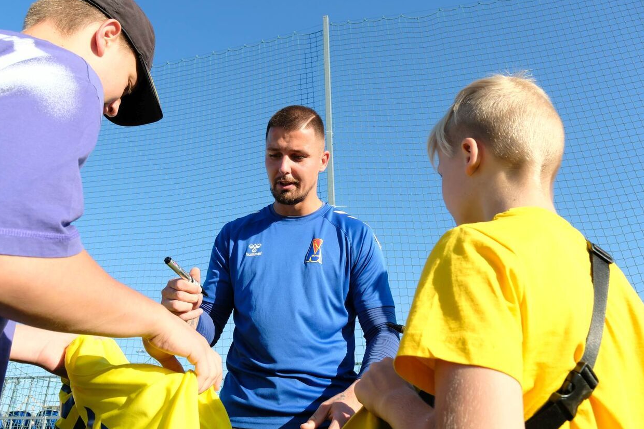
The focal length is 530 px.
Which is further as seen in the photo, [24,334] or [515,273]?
[24,334]

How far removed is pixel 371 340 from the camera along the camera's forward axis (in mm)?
1962

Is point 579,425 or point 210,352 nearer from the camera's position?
point 579,425

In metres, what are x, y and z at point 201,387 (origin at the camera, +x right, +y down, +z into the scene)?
(-0.28, 0.40, 1.22)

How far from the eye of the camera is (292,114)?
2.54 meters

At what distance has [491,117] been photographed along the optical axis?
3.46 ft

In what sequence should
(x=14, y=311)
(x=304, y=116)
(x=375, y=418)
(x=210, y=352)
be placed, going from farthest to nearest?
(x=304, y=116) → (x=210, y=352) → (x=375, y=418) → (x=14, y=311)

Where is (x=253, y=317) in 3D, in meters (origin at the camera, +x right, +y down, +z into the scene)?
(-0.26, 0.39, 1.99)

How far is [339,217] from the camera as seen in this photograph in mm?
2322

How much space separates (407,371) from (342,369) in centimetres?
116

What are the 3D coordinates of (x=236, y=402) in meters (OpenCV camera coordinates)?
(-0.30, 0.67, 1.88)

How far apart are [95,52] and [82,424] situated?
89 centimetres

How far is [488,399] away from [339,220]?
1595 millimetres

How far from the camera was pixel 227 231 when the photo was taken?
2373 millimetres

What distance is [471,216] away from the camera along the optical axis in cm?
107

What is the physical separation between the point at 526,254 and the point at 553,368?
0.17m

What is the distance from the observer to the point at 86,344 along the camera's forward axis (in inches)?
54.6

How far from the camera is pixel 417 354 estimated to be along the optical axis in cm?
78

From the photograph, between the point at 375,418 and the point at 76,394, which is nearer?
the point at 375,418

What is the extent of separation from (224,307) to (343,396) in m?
0.74

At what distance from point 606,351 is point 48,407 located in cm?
716

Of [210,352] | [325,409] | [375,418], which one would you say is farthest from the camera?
[325,409]

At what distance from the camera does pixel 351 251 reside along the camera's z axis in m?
2.15
